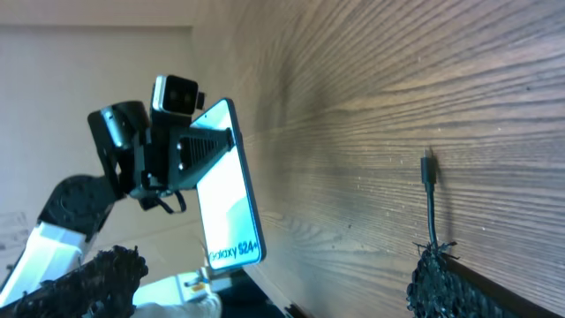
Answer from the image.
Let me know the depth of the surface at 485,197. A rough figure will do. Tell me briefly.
It's 196 mm away.
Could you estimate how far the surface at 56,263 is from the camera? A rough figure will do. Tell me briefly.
I'd say 319 mm.
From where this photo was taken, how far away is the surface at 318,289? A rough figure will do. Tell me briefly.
It's roughly 468 mm from the lens.
